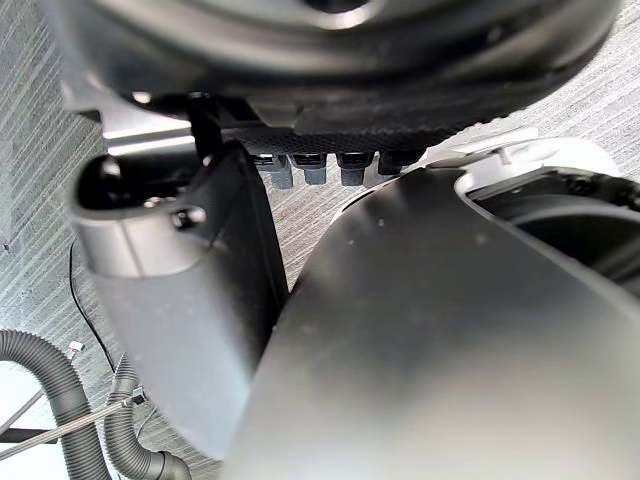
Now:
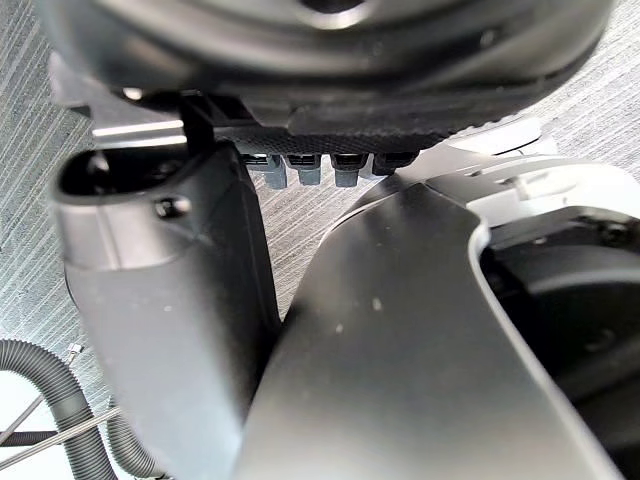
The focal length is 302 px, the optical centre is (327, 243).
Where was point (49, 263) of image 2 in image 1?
[55, 264]
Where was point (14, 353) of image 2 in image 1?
[18, 345]
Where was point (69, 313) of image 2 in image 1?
[70, 315]
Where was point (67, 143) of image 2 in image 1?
[82, 146]
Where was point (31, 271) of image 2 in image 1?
[36, 271]
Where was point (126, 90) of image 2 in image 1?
moved
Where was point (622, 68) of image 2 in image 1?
[624, 91]
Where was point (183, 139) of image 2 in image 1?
moved
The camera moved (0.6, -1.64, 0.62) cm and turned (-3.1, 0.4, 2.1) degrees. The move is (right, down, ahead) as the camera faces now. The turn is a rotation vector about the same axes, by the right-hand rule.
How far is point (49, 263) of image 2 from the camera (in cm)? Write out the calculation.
In image 1: (55, 264)
Lens distortion: small
With the camera's turn undone = (55, 264) rotated by (3.1, -0.4, -2.1) degrees = (53, 258)
Disparity in y = 258 - 263 = -5 px, too small to triangulate
Estimated depth ≈ 89.1 cm
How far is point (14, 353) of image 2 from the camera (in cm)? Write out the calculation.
In image 1: (18, 345)
Lens distortion: too large to triangulate
Estimated depth ≈ 35.4 cm
